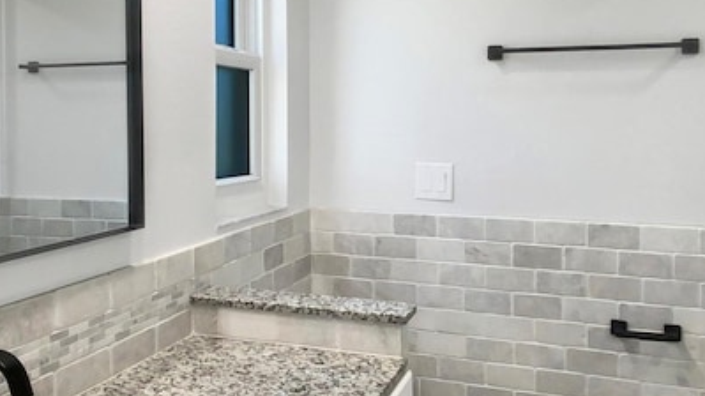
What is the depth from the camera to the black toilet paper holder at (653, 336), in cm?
242.6
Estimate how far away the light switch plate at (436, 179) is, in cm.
265.2
